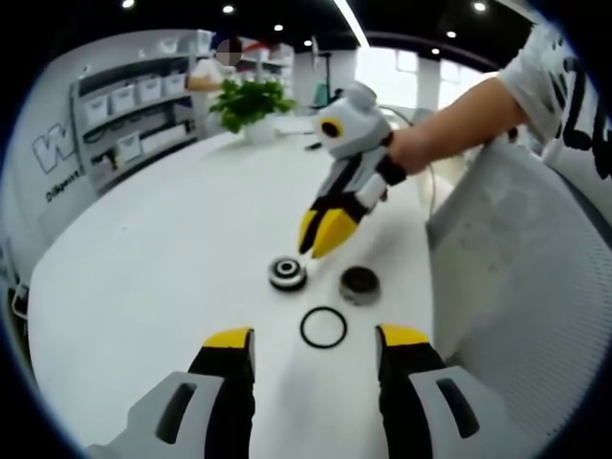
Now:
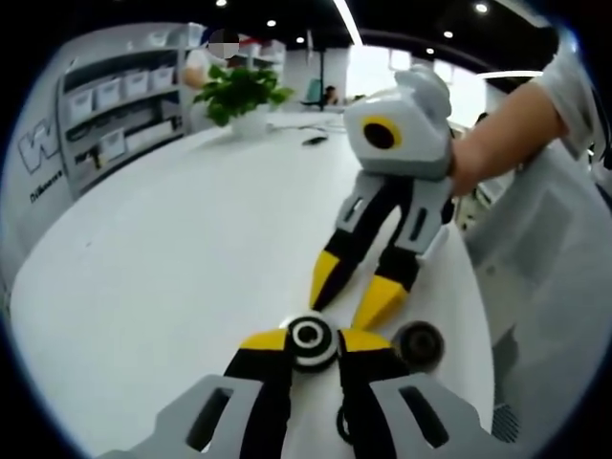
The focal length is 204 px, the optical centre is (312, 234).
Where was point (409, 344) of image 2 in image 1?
[352, 279]
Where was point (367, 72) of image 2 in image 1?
[375, 73]
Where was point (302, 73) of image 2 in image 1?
[309, 77]
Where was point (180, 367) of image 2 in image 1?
[204, 296]
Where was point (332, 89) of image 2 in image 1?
[341, 91]
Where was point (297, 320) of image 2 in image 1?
[281, 260]
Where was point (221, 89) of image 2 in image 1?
[232, 101]
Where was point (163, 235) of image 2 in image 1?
[193, 220]
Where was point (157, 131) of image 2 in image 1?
[171, 134]
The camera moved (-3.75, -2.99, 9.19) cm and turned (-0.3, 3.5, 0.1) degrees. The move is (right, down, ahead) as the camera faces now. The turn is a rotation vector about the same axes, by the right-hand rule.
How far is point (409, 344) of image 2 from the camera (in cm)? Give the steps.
Match in image 1: (352, 279)
Lens distortion: too large to triangulate
Depth ~ 11.1 cm
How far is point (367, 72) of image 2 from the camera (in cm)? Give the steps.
Match in image 1: (375, 73)
Lens distortion: too large to triangulate
Depth ~ 318.5 cm
